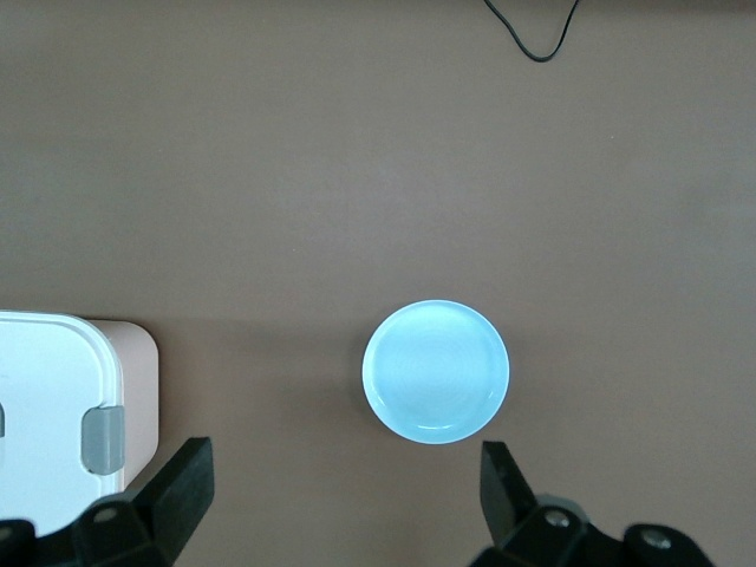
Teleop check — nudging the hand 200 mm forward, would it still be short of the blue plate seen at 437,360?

yes

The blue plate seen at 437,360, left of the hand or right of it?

right

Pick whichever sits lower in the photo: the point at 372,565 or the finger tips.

the point at 372,565

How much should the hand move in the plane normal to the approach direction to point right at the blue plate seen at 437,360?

right: 88 mm, down: 86 mm

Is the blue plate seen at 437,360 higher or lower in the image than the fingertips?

higher

